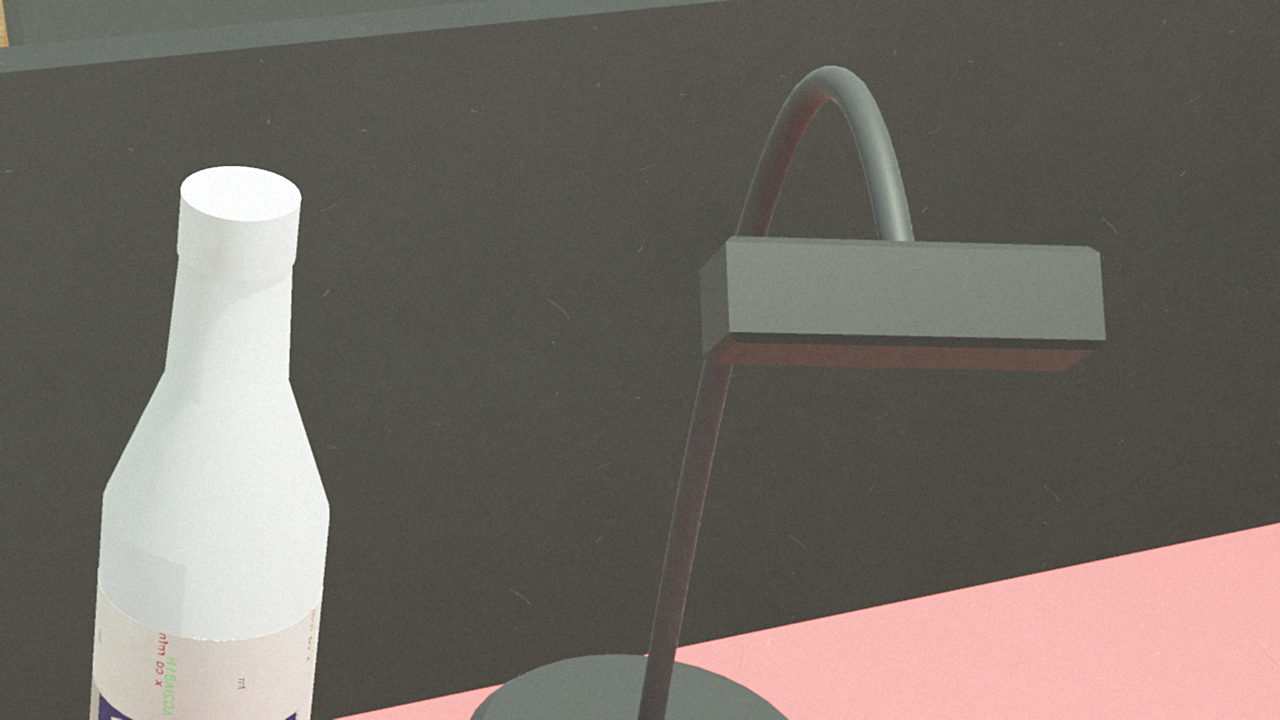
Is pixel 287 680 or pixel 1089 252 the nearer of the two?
pixel 1089 252

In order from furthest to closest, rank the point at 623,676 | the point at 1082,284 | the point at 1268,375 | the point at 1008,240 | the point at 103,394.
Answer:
1. the point at 1268,375
2. the point at 1008,240
3. the point at 103,394
4. the point at 623,676
5. the point at 1082,284

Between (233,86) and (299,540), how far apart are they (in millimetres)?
353

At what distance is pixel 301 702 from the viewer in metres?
0.899

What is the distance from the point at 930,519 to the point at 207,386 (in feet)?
2.212

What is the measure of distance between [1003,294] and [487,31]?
19.51 inches

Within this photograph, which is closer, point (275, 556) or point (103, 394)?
point (275, 556)

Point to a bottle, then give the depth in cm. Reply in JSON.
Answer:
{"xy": [217, 486], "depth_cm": 85.2}

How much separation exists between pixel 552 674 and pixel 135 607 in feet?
0.683

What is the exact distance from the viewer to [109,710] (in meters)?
0.890

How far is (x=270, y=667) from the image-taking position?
2.883 feet

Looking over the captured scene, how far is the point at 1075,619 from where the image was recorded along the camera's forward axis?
1.147 m

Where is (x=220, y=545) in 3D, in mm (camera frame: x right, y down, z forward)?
(-108, 48, 855)

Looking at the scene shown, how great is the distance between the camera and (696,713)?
1036 millimetres

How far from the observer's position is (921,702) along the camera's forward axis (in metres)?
1.090

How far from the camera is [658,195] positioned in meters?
1.305

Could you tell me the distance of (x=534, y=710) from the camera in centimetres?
102.6

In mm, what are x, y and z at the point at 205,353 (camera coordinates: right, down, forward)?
(-111, -2, 843)
